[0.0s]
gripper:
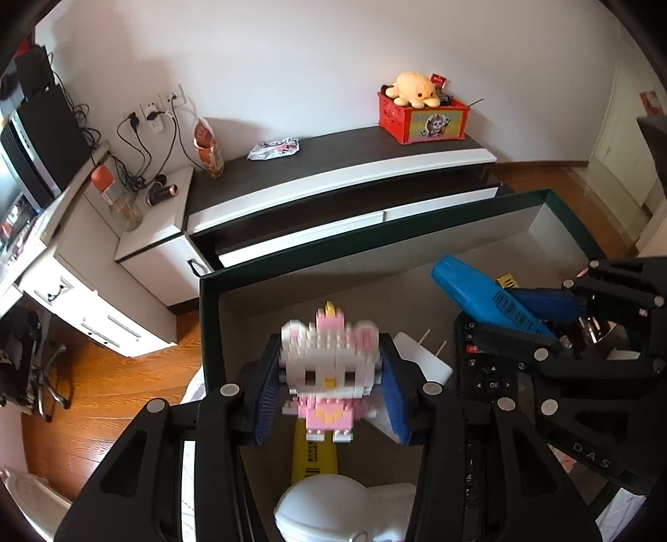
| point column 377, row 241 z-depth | 5.8 in |
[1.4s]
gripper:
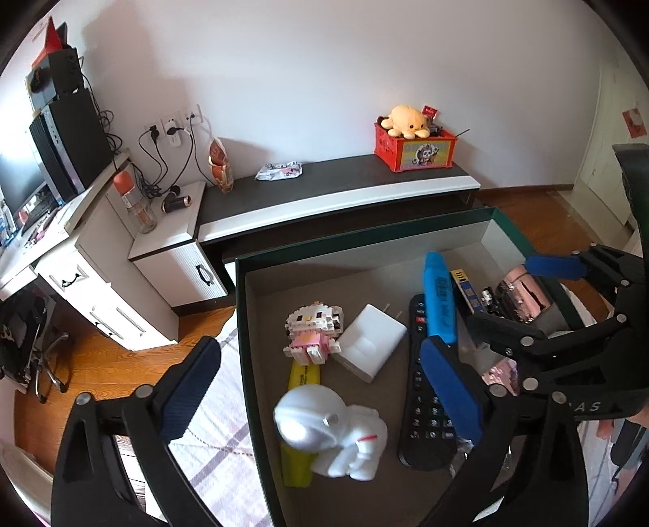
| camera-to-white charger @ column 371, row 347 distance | 6.9 in |
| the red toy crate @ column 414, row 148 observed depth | 35.4 in |
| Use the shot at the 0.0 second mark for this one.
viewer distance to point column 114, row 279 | 24.8 in |
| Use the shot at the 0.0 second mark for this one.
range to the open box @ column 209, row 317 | 4.8 in |
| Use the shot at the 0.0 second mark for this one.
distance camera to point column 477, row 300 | 4.8 in |
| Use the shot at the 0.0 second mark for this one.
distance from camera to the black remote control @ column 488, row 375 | 4.7 in |
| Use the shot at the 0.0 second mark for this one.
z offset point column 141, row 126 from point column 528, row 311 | 20.9 in |
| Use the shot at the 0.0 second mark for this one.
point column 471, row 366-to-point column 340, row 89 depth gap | 26.9 in |
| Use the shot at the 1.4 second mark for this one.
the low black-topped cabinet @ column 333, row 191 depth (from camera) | 35.4 in |
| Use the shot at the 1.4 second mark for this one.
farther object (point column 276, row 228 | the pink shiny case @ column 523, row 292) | point column 276, row 228 |
